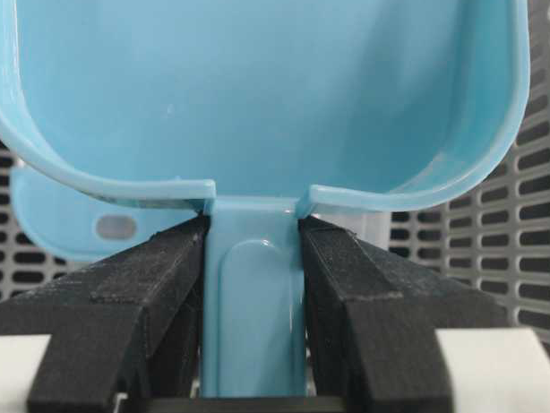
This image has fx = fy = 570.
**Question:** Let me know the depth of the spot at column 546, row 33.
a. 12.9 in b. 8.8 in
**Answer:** a. 12.9 in

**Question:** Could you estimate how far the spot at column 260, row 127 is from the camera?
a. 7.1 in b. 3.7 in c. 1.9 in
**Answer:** a. 7.1 in

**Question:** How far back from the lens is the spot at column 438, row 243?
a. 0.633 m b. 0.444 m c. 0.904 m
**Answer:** b. 0.444 m

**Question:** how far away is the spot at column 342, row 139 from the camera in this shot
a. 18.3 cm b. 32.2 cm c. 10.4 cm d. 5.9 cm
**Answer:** a. 18.3 cm

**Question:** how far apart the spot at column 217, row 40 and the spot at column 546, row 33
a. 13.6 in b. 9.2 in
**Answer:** b. 9.2 in

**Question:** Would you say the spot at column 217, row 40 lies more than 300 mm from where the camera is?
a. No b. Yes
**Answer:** a. No

